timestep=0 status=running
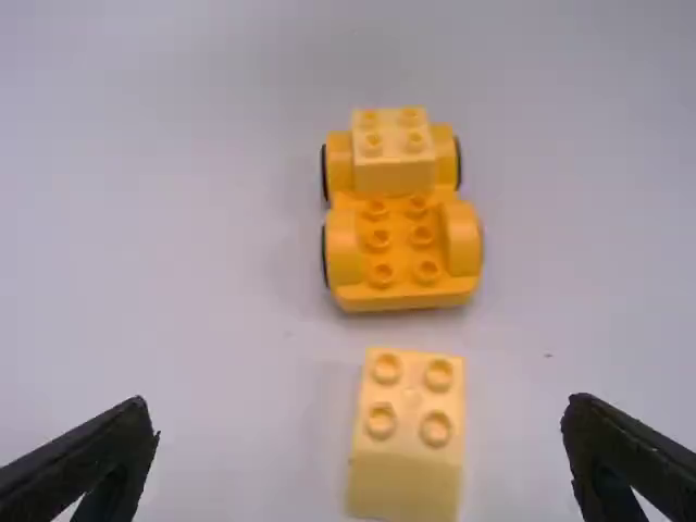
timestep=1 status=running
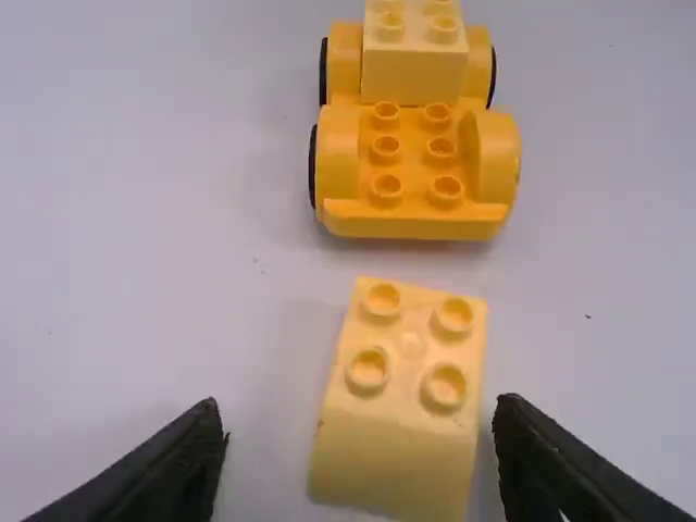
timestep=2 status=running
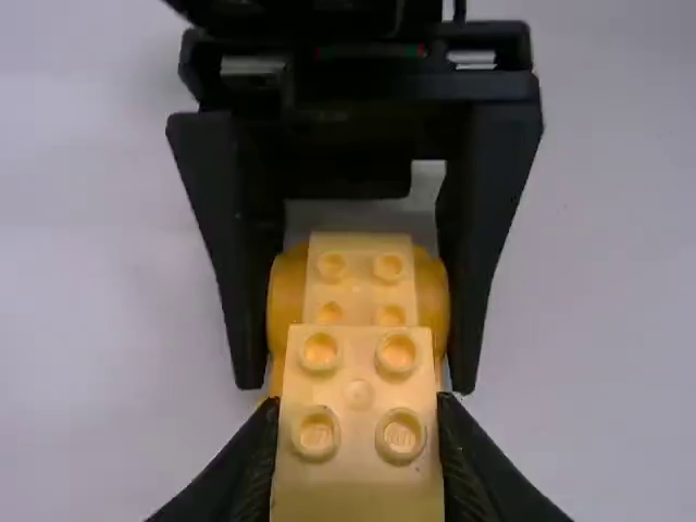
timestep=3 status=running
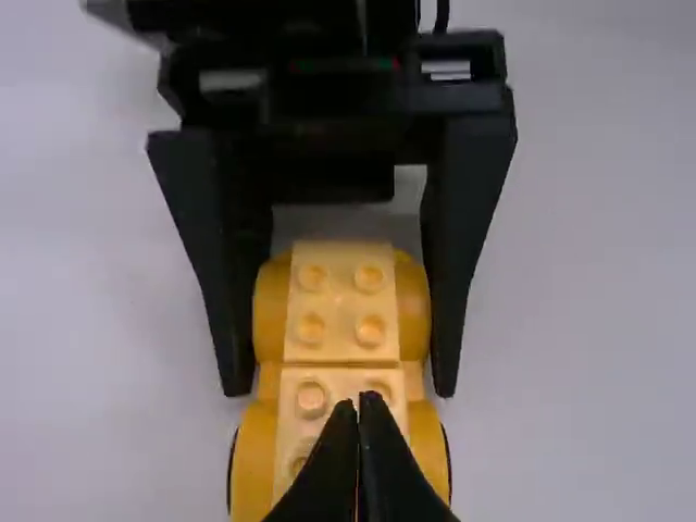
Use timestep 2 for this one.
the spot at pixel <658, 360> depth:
6.2 inches.
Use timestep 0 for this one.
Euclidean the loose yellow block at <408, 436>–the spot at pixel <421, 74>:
8.7 inches.
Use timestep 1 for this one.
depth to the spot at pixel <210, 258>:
5.1 inches.
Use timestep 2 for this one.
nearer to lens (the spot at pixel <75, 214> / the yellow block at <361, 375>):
The yellow block at <361, 375>.
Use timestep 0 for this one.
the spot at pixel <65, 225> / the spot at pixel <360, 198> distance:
5.8 inches.
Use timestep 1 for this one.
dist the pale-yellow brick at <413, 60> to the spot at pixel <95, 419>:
5.1 inches.
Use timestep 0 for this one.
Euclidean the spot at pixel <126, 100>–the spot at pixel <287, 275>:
7.0 inches.
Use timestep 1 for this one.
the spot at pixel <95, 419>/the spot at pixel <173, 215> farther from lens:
The spot at pixel <173, 215>.
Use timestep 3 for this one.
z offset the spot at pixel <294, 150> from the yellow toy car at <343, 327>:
0.9 inches.
